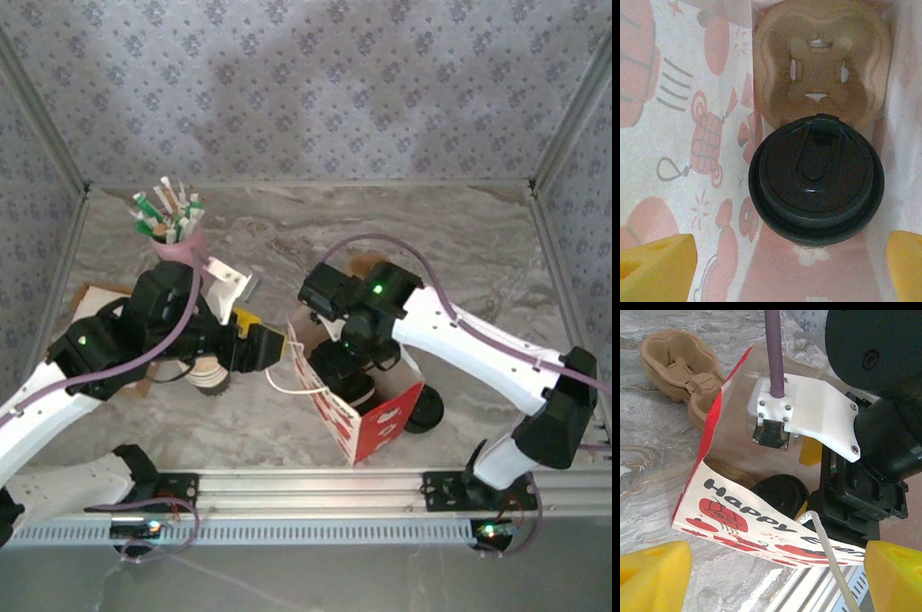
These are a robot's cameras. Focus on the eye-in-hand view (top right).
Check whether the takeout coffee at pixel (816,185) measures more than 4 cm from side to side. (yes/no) yes
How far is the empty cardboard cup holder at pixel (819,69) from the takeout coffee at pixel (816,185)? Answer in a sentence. The distance of the empty cardboard cup holder at pixel (819,69) from the takeout coffee at pixel (816,185) is about 12.4 cm.
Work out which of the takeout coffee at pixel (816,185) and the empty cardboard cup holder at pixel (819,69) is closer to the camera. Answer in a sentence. Between the takeout coffee at pixel (816,185) and the empty cardboard cup holder at pixel (819,69), the one closer to the camera is the takeout coffee.
